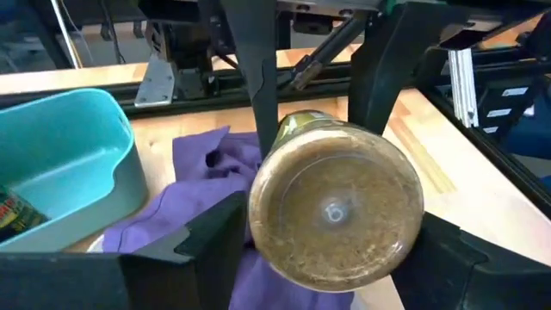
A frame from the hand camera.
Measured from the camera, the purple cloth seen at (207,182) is 0.215 meters away.
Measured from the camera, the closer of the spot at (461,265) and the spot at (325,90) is the spot at (461,265).
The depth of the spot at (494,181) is 0.310 meters.
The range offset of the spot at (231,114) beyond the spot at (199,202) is 0.199 meters.
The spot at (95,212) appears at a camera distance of 0.242 meters.
